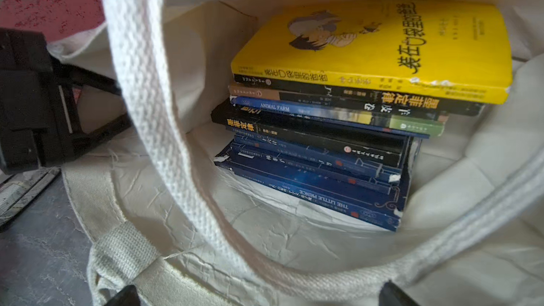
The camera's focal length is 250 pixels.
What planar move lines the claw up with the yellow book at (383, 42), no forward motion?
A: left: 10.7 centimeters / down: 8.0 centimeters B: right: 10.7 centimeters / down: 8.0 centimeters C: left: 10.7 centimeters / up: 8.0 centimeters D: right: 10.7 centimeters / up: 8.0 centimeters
D
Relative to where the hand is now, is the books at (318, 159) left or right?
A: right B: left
A
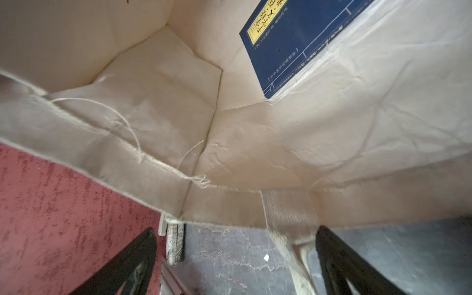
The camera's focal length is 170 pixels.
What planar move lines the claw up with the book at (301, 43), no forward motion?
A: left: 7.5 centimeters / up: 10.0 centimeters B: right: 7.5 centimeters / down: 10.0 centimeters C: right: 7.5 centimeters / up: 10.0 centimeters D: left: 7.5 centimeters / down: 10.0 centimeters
C
